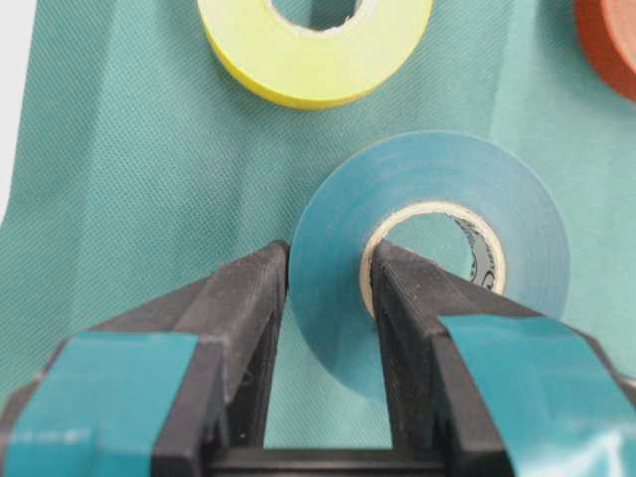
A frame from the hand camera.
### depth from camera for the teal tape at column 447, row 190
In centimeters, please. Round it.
15 cm

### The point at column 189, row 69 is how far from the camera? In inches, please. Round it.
8 in

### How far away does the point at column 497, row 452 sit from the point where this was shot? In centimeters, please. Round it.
7 cm

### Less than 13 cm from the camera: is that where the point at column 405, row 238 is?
no

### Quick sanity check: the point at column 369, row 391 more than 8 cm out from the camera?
yes

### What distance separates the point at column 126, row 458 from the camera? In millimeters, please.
67 mm

